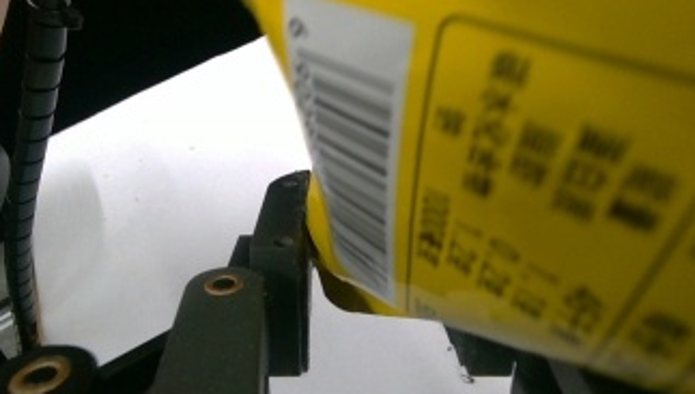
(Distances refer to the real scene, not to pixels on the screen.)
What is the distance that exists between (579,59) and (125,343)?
0.813ft

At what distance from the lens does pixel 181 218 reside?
0.284 m

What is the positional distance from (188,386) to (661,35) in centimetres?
6.2

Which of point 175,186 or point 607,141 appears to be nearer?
point 607,141

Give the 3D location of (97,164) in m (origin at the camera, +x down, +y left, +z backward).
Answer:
(-0.024, 0.185, -0.337)

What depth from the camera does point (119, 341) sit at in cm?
23.4

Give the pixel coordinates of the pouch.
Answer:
(545,123)

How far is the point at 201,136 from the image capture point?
1.095 feet

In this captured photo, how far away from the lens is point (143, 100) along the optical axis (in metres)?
0.383

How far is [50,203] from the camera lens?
1.045 feet

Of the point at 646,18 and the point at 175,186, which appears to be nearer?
the point at 646,18

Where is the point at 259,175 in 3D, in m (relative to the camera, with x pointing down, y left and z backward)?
(-0.014, 0.056, -0.294)

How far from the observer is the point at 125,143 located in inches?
13.69

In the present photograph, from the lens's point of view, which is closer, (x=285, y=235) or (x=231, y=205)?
(x=285, y=235)

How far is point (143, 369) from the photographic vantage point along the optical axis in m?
0.066

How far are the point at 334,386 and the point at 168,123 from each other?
24.5 centimetres

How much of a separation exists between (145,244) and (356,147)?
0.818 ft

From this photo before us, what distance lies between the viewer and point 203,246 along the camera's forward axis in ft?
0.870
